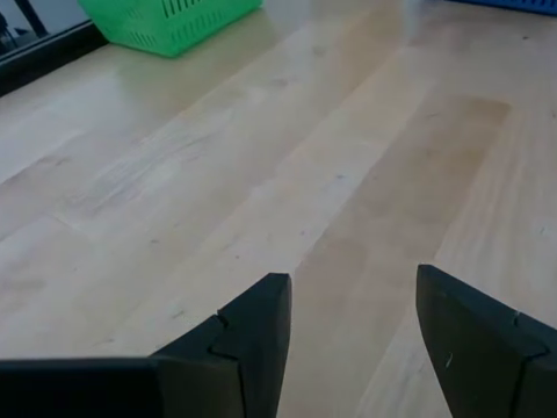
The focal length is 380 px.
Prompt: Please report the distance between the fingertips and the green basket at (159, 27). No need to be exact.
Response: 0.27 meters

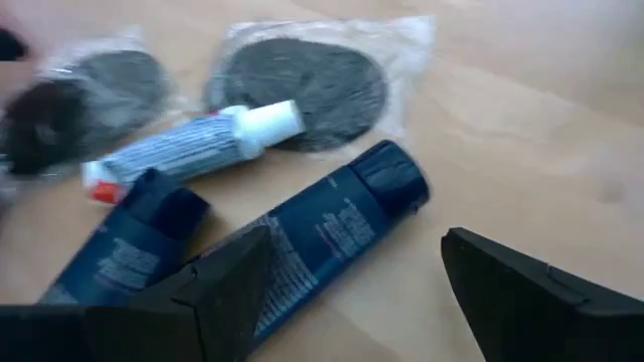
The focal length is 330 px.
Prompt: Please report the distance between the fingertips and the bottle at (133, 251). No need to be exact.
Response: 0.08 meters

